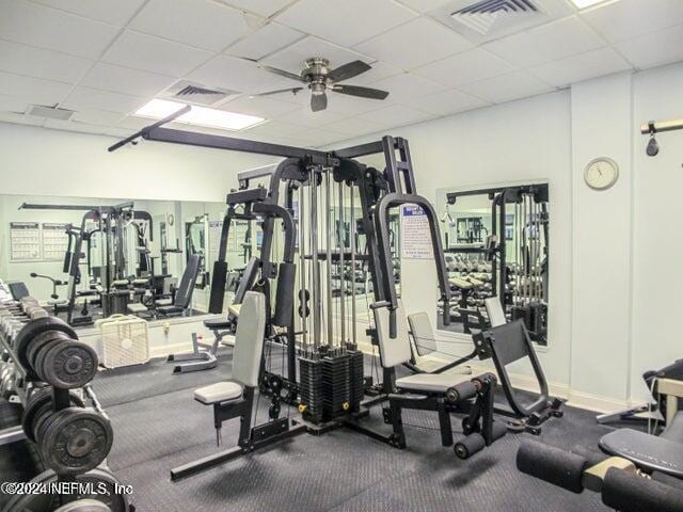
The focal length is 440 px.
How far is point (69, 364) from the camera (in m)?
1.724
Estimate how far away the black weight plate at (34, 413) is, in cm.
195.3
